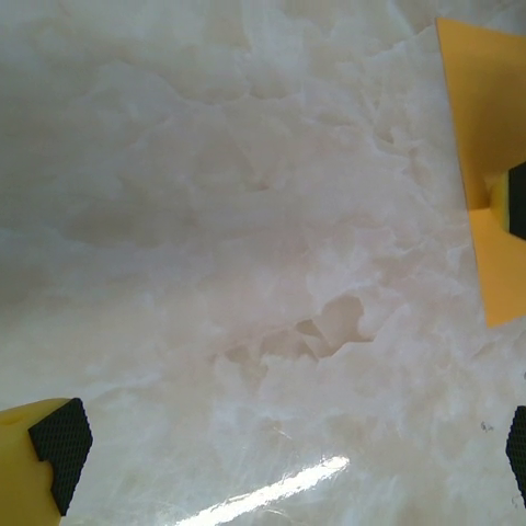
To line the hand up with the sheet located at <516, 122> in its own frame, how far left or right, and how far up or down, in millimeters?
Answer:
To line the gripper up with the sheet located at <516, 122> in its own frame, it should move 154 mm to the right and 31 mm up.
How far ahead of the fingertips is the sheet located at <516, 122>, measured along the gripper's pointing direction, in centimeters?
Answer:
Around 24.9 cm forward.
